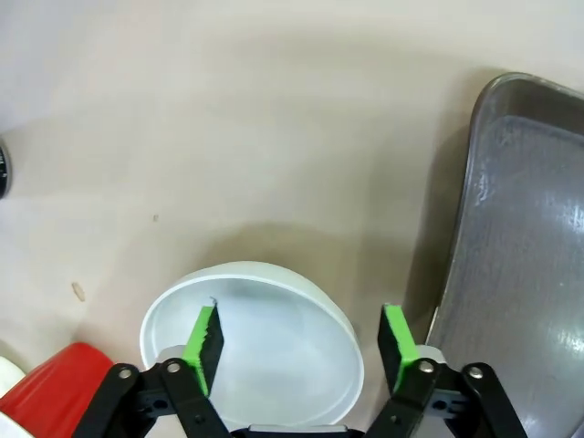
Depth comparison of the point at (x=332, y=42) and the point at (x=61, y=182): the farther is the point at (x=61, y=182).
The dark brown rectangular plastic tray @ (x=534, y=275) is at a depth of 16.8 cm.
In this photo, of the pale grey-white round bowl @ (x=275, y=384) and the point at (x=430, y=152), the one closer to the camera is the point at (x=430, y=152).
